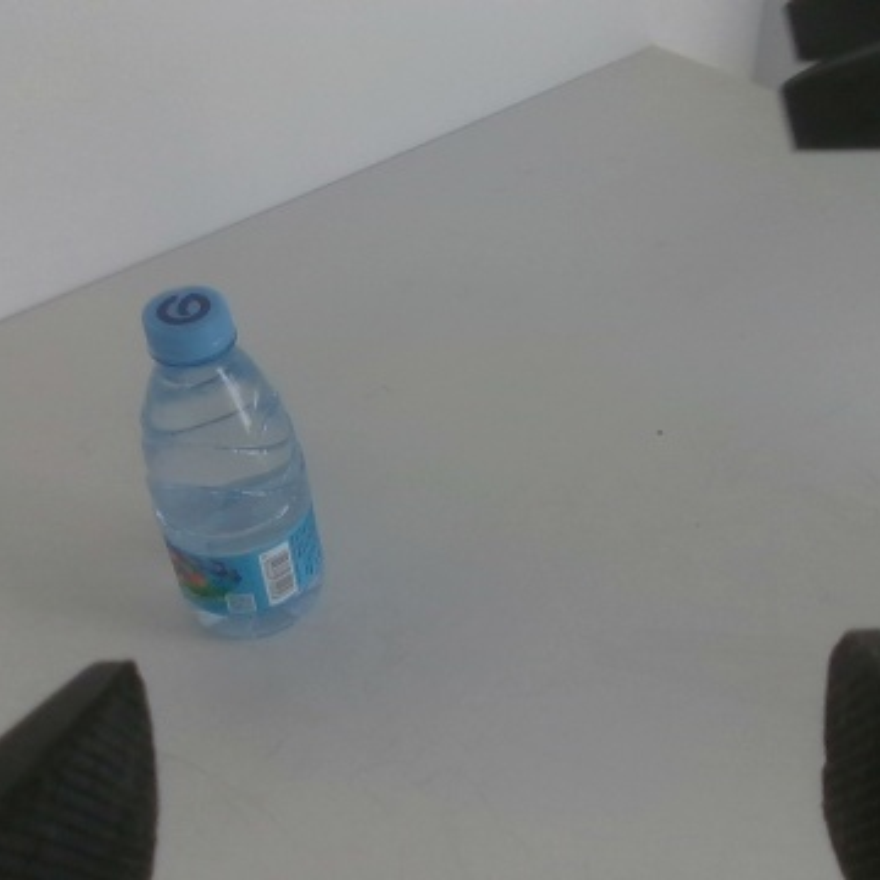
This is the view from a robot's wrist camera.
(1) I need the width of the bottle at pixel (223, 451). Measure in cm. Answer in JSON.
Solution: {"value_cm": 6.0}
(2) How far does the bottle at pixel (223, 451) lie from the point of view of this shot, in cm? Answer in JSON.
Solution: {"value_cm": 42.1}
